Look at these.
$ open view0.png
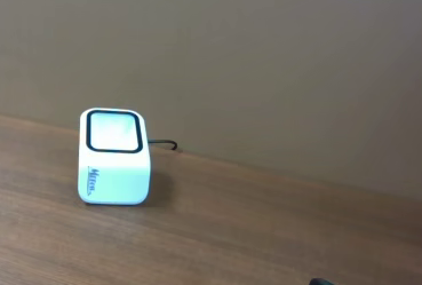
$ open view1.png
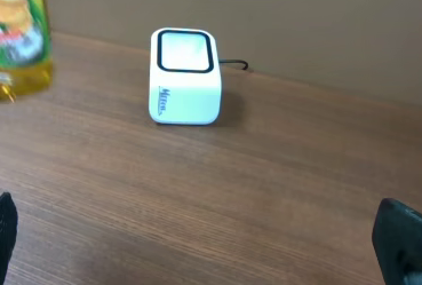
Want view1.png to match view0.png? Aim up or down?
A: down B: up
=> B: up
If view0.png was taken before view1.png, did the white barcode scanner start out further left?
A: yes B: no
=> A: yes
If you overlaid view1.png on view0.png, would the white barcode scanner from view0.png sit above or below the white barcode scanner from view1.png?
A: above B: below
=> B: below
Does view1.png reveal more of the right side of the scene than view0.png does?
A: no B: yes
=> A: no
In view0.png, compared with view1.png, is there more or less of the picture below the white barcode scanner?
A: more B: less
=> B: less
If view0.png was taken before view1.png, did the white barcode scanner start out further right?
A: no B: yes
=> A: no
